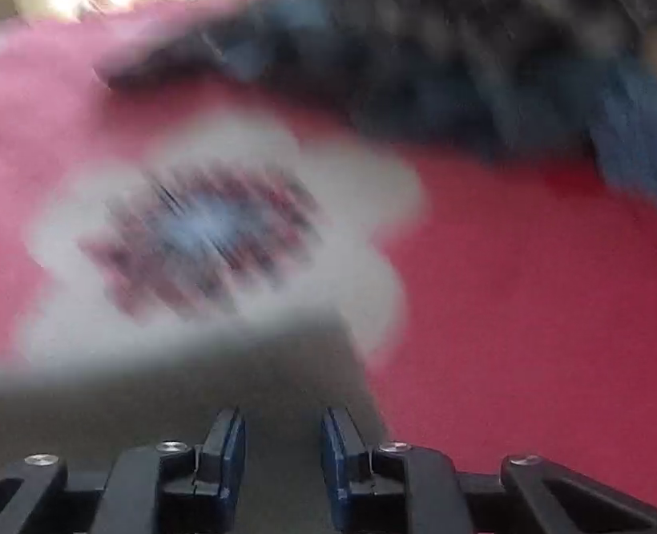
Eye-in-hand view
### Camera distance of the surface at x=139, y=51?
A. 0.839 m
B. 0.473 m
B.

### How far does the camera sit from the surface at x=466, y=37?
A. 0.181 m
B. 0.853 m
C. 0.393 m
D. 0.084 m
C.

### am i right that the surface at x=139, y=91 is further from camera than the surface at x=433, y=477
A. No
B. Yes
B.

### Distance of the surface at x=487, y=83 relative to the surface at x=46, y=44?
A. 0.319 m
B. 0.497 m
B.

### What distance separates the surface at x=139, y=51 from the surface at x=433, y=477?
A. 0.480 m
B. 0.235 m
A.

### How much farther away does the surface at x=46, y=44 sit than the surface at x=630, y=53?
A. 0.139 m
B. 0.824 m
C. 0.456 m
D. 0.252 m
D.

### So is the surface at x=487, y=83 further from the camera than 0.6 m, would you say?
A. No
B. Yes
A.

